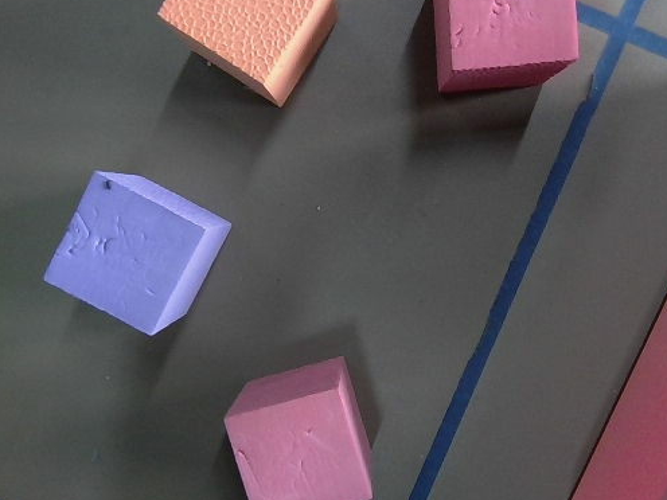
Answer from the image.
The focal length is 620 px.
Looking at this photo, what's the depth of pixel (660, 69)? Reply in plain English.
The range from the camera to pixel (660, 69) is 13.5 in.
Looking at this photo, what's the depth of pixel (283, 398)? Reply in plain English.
The range from the camera to pixel (283, 398) is 12.4 in.
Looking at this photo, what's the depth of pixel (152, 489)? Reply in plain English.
The range from the camera to pixel (152, 489) is 14.8 in.
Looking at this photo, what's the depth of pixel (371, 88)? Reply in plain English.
The range from the camera to pixel (371, 88) is 13.8 in.
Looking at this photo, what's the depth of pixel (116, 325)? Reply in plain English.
The range from the camera to pixel (116, 325) is 14.5 in.
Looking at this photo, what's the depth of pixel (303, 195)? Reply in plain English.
The range from the camera to pixel (303, 195) is 14.1 in.
